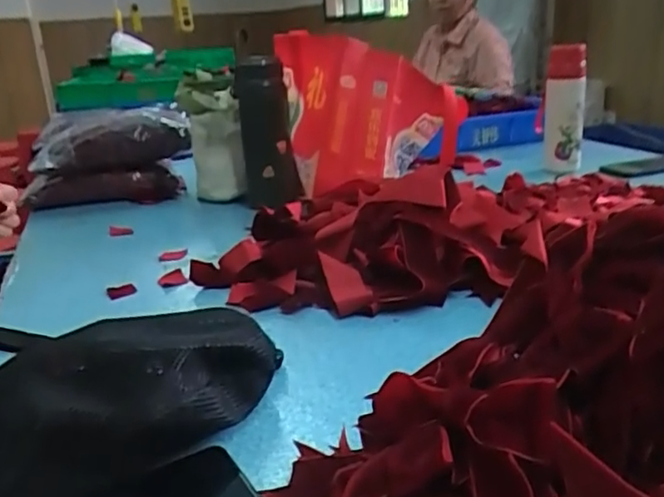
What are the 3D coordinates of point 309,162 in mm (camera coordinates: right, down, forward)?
(-34, -132, 955)

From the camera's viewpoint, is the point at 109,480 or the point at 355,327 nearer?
the point at 109,480

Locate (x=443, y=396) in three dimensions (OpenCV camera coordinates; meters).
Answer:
(0.062, 0.082, 0.347)

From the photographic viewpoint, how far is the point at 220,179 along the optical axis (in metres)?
1.05

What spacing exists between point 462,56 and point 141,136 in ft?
5.25

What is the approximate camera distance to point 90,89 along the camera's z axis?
1.73m

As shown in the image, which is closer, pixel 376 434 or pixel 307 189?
pixel 376 434

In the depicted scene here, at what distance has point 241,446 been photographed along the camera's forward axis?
45.6 centimetres

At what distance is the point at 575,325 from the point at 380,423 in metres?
0.13

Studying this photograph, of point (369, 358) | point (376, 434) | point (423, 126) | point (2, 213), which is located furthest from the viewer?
point (423, 126)

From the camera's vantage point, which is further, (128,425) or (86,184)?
(86,184)

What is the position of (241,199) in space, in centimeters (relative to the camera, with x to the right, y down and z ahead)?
(-15.3, -8.3, 105.7)

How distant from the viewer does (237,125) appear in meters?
1.00

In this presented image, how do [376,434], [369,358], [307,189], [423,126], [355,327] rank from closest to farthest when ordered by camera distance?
[376,434]
[369,358]
[355,327]
[307,189]
[423,126]

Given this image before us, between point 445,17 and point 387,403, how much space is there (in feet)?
7.16

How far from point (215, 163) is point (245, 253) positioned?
0.38 metres

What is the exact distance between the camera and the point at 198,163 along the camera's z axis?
106.3cm

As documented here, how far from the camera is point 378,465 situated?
1.161 ft

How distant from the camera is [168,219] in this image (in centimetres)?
107.3

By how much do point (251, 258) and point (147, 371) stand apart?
30.5cm

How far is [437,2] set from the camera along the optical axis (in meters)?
2.36

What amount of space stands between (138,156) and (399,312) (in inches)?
24.83

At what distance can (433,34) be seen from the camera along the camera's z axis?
8.299 feet
